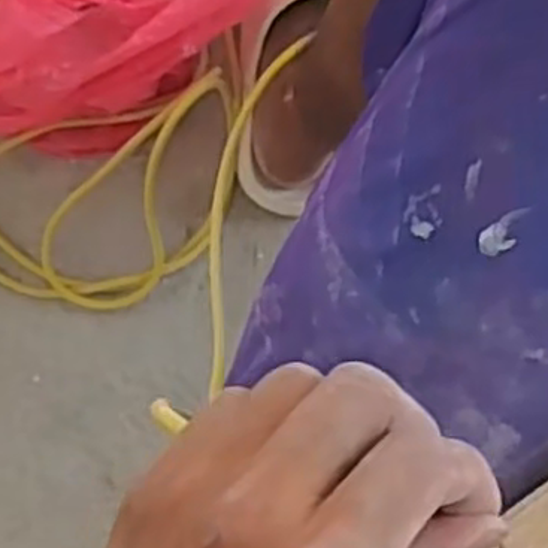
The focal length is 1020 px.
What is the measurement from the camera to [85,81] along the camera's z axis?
696mm

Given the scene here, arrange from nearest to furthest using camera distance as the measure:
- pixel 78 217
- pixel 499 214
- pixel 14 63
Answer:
pixel 499 214
pixel 14 63
pixel 78 217

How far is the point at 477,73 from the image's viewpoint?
0.30 meters

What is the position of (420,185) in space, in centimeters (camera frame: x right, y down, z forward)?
(4.2, -2.5, 30.0)

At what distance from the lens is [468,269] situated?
11.42 inches

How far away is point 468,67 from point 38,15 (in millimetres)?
443

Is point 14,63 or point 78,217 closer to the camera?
point 14,63

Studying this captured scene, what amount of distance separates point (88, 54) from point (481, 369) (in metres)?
0.47

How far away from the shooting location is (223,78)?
2.489ft

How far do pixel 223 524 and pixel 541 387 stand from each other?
0.366ft

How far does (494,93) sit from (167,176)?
51.7cm

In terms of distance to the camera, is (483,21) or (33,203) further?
(33,203)

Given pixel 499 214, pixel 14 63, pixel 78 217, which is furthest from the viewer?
pixel 78 217

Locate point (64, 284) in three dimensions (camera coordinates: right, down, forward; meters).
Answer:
(-0.162, 0.008, 0.784)

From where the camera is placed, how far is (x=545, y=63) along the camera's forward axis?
28.8 cm

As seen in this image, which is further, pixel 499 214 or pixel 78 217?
pixel 78 217

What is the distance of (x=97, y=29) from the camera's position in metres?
0.69

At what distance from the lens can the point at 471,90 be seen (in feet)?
0.98

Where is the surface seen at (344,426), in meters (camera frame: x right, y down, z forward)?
(0.017, 0.036, 0.242)

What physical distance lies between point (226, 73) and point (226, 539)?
58.8 centimetres

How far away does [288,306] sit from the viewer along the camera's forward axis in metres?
0.32

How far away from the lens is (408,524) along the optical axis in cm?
23.0

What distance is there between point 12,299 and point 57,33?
0.23 m
